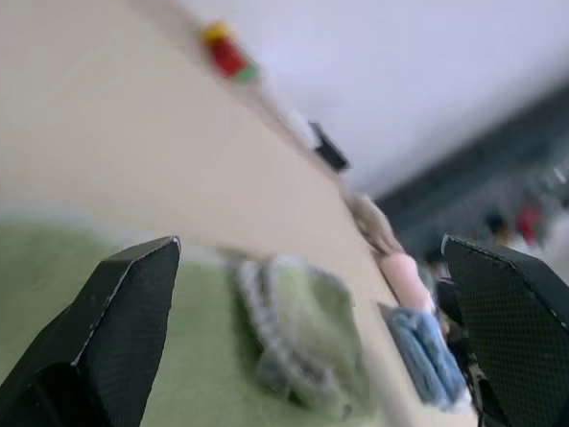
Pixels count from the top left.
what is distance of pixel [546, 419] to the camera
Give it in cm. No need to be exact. 7 cm.
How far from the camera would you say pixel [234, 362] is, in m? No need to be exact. 0.21 m.
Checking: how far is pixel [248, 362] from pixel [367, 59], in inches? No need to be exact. 31 in.
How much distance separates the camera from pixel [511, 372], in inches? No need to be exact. 3 in.
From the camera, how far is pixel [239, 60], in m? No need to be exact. 0.57 m.
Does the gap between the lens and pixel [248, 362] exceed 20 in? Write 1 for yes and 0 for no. 0
